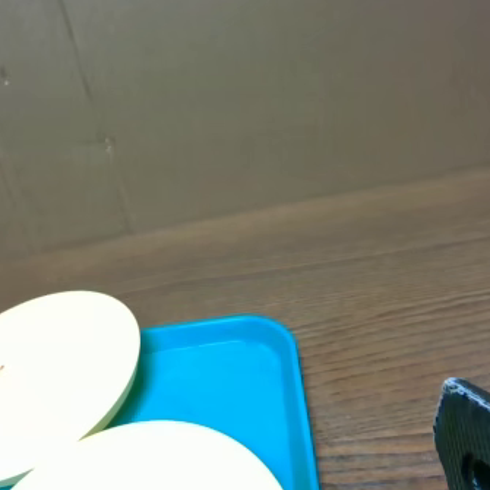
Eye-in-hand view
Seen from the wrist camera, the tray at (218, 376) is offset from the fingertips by 0.3 inches to the right.
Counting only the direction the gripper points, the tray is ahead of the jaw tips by 8.3 inches.
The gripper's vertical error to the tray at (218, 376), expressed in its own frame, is 7.1 inches down.
